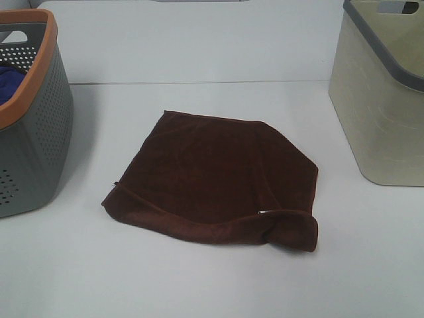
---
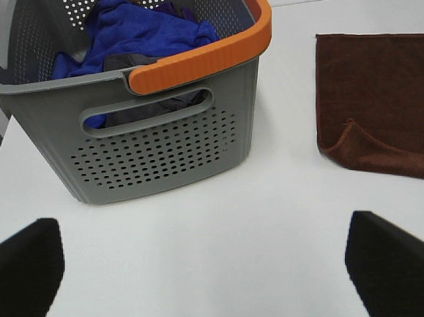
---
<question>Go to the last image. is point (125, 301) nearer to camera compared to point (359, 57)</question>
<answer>Yes</answer>
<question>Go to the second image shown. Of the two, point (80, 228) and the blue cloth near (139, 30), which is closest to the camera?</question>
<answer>Of point (80, 228) and the blue cloth near (139, 30), the lower depth value goes to point (80, 228).</answer>
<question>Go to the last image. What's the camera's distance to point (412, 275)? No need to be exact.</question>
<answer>The z-distance from the camera to point (412, 275) is 4 inches.</answer>
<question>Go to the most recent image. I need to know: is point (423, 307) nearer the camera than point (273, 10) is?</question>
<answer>Yes</answer>
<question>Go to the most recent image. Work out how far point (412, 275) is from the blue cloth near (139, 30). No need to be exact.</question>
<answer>The distance separating point (412, 275) and the blue cloth near (139, 30) is roughly 22 inches.</answer>
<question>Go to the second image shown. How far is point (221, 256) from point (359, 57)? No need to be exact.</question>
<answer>The segment joining point (221, 256) and point (359, 57) has a length of 15 inches.</answer>
